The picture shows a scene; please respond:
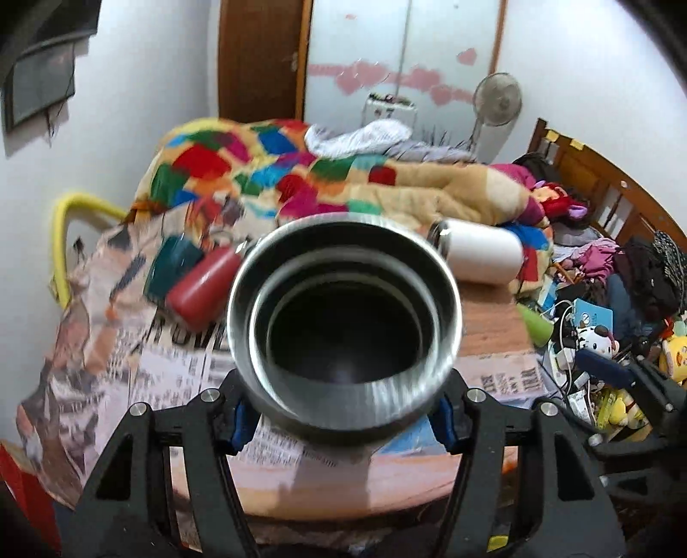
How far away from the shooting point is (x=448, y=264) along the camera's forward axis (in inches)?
12.94

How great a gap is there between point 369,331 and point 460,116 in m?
2.373

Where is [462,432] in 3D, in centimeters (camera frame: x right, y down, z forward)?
(3.6, 4.7, 6.4)

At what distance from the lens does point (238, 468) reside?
0.187 m

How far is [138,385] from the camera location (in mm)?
221

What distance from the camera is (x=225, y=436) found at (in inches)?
2.46

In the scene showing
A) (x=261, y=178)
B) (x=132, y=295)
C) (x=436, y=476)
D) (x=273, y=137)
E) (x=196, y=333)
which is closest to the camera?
(x=436, y=476)

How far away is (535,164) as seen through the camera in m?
1.051

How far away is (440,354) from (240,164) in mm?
819

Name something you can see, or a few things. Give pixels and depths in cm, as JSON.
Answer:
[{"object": "black steel cup", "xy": [345, 328], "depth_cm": 10.8}]

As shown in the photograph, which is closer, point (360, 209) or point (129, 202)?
point (360, 209)

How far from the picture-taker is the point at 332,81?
1.621 meters

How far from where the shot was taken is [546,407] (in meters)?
0.061

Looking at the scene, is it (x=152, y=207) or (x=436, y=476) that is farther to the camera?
(x=152, y=207)

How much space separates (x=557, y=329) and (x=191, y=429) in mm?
731

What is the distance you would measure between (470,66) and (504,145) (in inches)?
29.08

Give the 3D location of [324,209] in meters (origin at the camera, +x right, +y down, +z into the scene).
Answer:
(-0.048, -0.166, 0.631)

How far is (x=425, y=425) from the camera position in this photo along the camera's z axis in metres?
0.233
